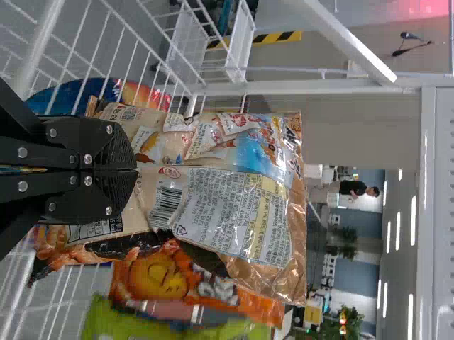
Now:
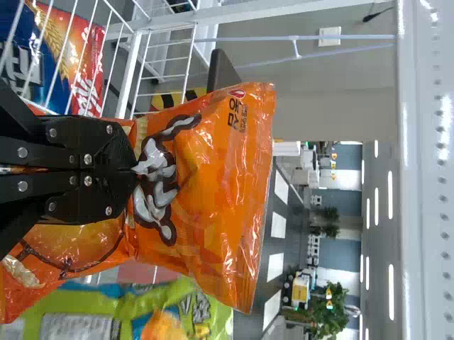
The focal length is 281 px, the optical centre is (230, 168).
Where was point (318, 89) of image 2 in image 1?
[343, 119]
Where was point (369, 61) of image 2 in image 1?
[396, 95]
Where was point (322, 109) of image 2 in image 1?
[346, 137]
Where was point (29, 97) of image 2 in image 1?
hidden
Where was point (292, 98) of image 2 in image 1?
[318, 125]
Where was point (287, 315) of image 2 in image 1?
[298, 336]
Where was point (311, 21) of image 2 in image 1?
[339, 52]
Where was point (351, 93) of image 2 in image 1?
[377, 124]
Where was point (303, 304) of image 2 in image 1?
[315, 326]
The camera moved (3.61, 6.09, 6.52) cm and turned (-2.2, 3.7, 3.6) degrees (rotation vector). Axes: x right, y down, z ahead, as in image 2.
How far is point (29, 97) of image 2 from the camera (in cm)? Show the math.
In image 1: hidden, so can't triangulate
Estimated depth: about 31.1 cm
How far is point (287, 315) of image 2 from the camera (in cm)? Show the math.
In image 1: (298, 336)
Lens distortion: small
Corrected for the turn = (298, 336) rotated by (2.2, -3.7, -3.6) degrees = (287, 316)
Parallax in y = 316 - 315 = 1 px, too small to triangulate
Estimated depth: about 687.3 cm
